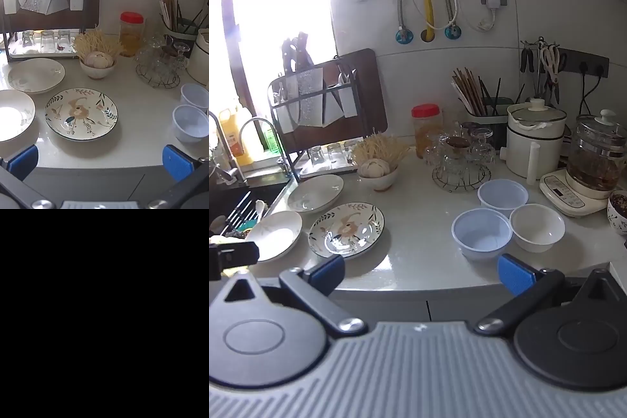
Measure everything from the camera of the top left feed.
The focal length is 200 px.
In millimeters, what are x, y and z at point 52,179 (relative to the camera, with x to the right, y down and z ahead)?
(-124, 182, 445)

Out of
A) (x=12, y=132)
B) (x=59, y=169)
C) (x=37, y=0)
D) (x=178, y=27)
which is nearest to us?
(x=59, y=169)

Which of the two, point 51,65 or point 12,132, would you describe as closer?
point 12,132

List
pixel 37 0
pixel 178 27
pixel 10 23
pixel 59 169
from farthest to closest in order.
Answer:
pixel 178 27
pixel 10 23
pixel 37 0
pixel 59 169

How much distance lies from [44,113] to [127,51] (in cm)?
44.6

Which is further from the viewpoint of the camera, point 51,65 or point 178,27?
point 178,27

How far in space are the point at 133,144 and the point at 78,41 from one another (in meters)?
0.36

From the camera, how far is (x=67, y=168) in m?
0.41

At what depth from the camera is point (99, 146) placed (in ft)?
1.53

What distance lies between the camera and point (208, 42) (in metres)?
0.62

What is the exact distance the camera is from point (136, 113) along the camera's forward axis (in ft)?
1.85

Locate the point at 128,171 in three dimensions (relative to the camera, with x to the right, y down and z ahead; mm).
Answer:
(56, 156, 444)

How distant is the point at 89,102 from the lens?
55.7 centimetres

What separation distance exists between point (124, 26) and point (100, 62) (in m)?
0.25

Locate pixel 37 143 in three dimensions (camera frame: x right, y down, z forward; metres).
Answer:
(-0.158, 0.093, 0.447)

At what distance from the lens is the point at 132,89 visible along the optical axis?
2.096 ft

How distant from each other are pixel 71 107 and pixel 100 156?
16.9cm

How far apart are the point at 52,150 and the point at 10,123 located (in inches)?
5.61

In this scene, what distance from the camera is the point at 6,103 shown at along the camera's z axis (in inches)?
20.06

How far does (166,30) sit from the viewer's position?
0.73 m

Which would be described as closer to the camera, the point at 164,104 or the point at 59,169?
the point at 59,169

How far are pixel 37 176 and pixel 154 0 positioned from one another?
771 millimetres

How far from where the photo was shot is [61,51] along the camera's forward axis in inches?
28.71
